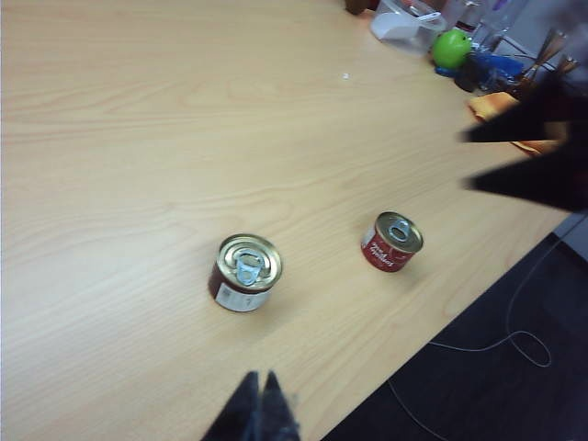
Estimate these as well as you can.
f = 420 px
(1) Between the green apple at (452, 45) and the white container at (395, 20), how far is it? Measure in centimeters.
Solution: 13.6 cm
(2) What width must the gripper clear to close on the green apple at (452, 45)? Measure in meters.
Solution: 0.074 m
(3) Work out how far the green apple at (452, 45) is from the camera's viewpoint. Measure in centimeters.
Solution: 92.0 cm
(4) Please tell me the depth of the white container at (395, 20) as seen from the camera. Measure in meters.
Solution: 0.918 m
